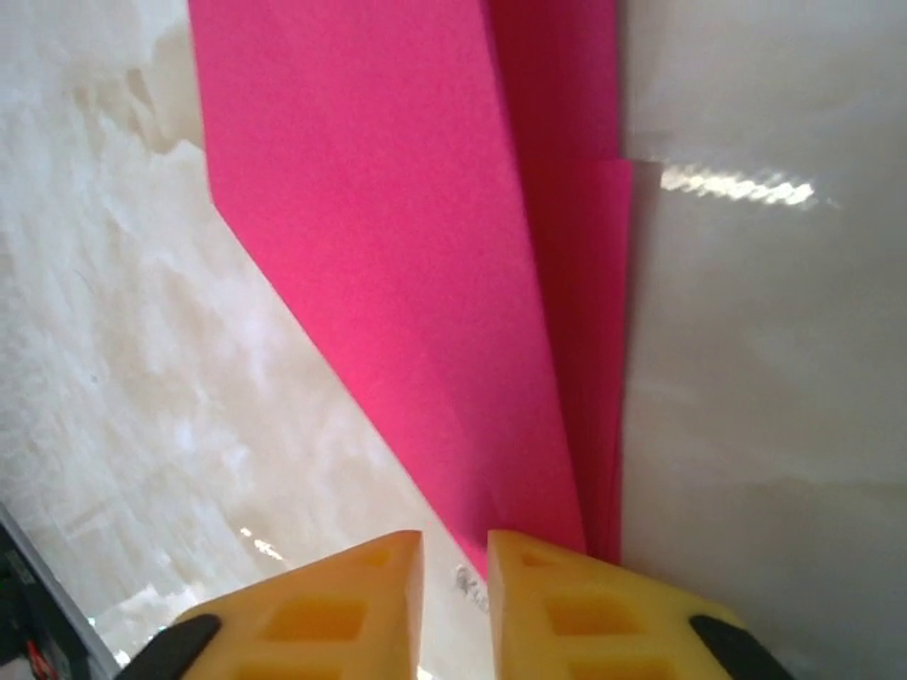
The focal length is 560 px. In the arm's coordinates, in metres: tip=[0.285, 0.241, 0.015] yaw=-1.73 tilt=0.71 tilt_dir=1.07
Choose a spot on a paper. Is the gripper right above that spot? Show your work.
Paper: pixel (370, 180)
Spot straight below the gripper: (478, 540)
Offset right in the picture ≈ -0.021 m
Offset up in the picture ≈ 0.061 m
Picture right, in the arm's axes = (cos(yaw), sin(yaw)) = (cos(-1.73), sin(-1.73)) = (-0.159, -0.987)
Picture up, in the arm's axes = (-sin(yaw), cos(yaw)) = (0.987, -0.159)
Move = offset right * picture right + offset up * picture up = -0.021 * (-0.159, -0.987) + 0.061 * (0.987, -0.159) = (0.064, 0.011) m
Goal = tip + move = (0.285, 0.241) + (0.064, 0.011) = (0.349, 0.252) m
Length of the move = sqrt(0.064^2 + 0.011^2) = 0.065 m
Lined up (within 0.02 m)? 0.065 >= 0.02, so no
